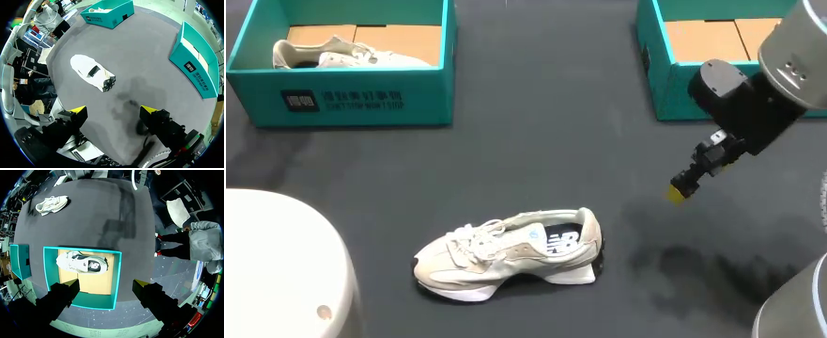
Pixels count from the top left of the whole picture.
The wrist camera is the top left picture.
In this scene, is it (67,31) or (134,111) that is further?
(67,31)

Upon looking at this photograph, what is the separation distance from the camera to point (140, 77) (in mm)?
315

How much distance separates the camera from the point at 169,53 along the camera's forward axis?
29.8 cm

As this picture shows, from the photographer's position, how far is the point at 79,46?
462 millimetres

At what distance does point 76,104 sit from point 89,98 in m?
0.097

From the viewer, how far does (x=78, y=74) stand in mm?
404

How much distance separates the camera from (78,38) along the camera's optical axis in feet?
1.632

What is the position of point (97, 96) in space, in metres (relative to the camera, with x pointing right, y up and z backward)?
(-0.077, -0.078, -0.345)

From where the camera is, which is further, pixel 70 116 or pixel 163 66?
pixel 163 66

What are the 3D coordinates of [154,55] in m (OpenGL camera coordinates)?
(0.204, 0.126, -0.319)

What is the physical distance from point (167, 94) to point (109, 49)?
0.376 metres

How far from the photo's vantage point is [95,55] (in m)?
0.404

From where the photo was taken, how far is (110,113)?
0.313 metres

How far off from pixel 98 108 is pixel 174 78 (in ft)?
1.312

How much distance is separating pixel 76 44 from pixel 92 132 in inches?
23.89

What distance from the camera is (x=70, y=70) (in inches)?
16.98

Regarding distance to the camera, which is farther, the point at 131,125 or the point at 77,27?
the point at 77,27
